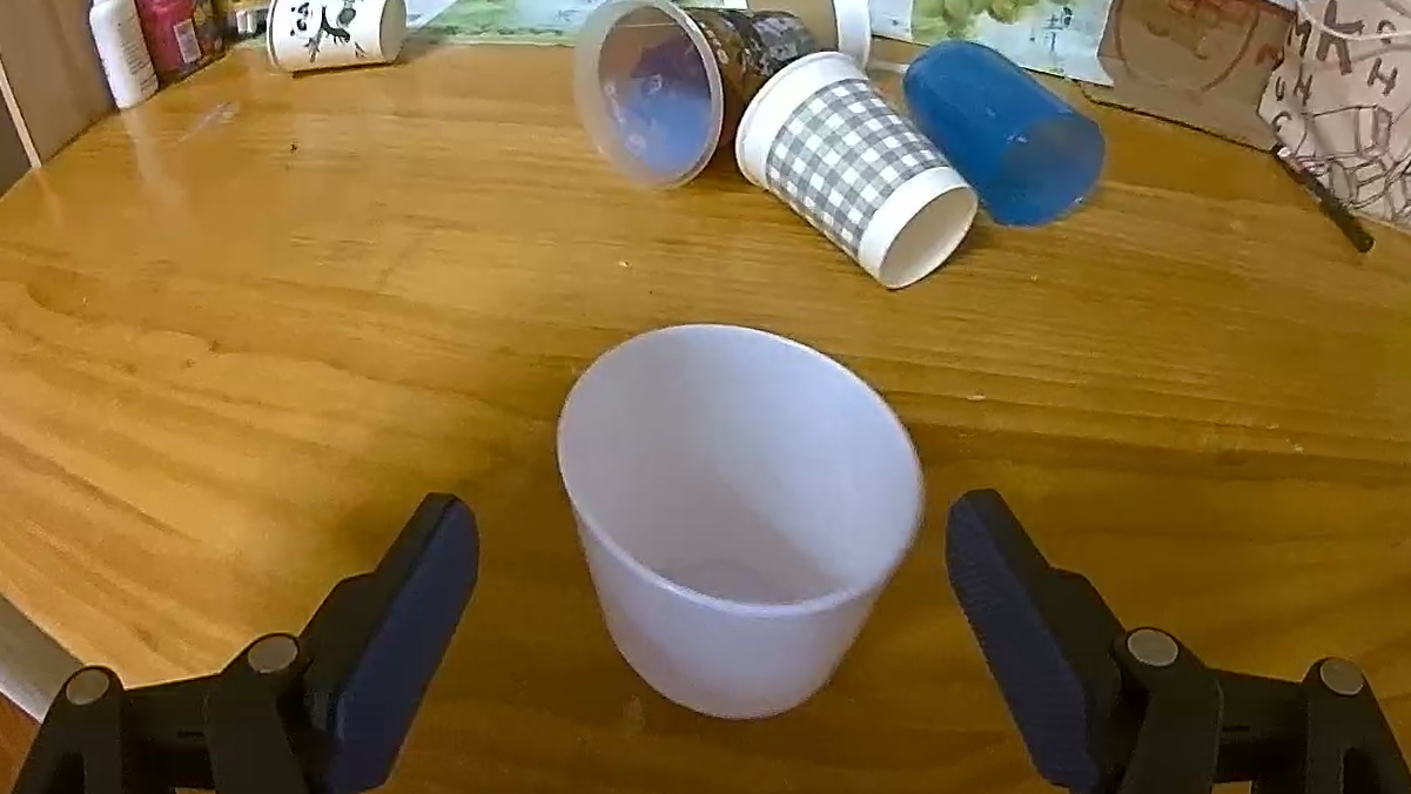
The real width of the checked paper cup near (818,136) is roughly 57 mm.
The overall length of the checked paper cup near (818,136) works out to 102 mm.
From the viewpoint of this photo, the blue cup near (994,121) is 303 mm away.
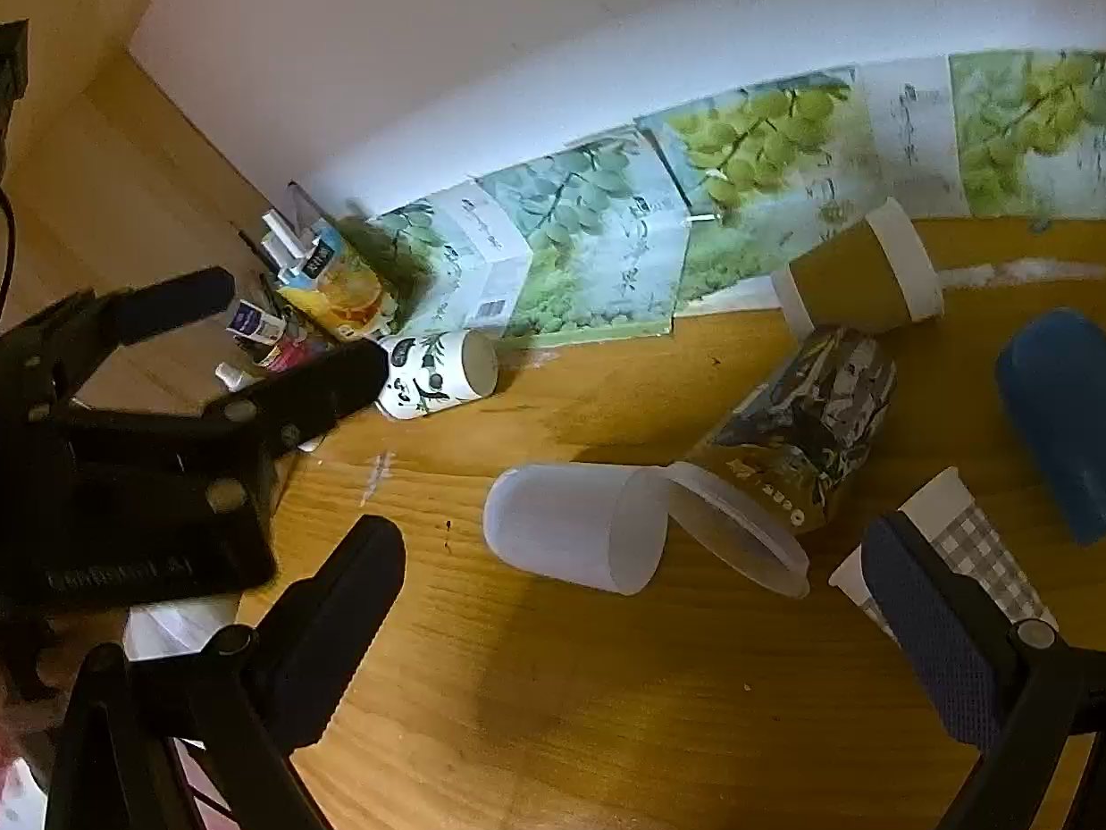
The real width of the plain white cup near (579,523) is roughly 62 mm.
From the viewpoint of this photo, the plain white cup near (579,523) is 257 mm away.
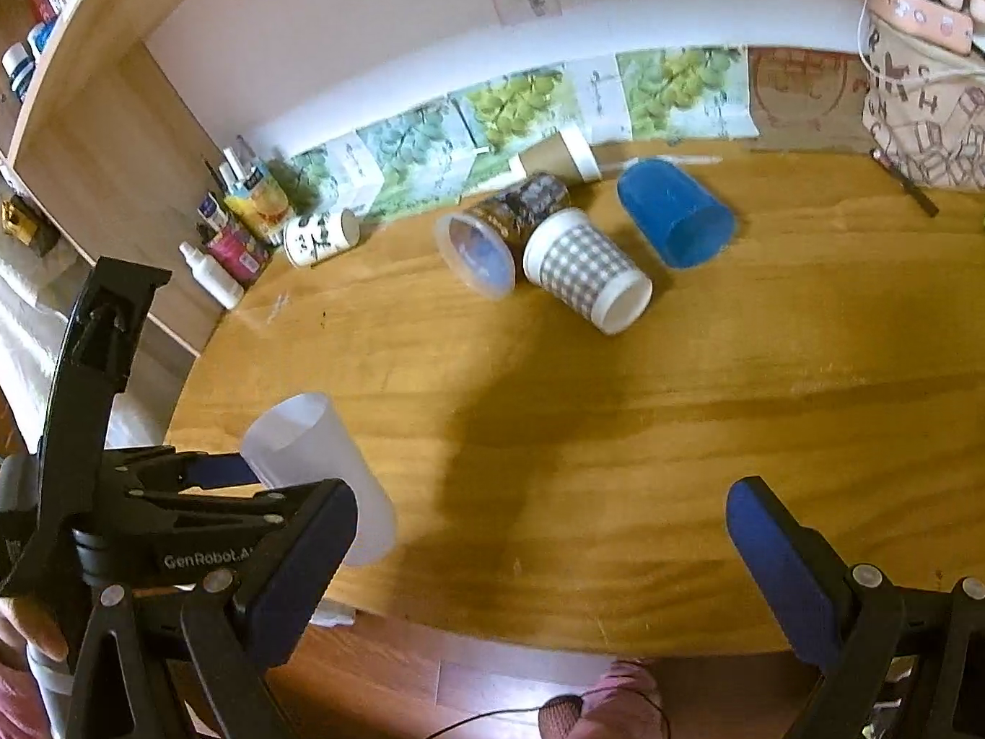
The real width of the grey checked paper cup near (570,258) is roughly 58 mm.
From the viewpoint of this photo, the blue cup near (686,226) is 326 mm away.
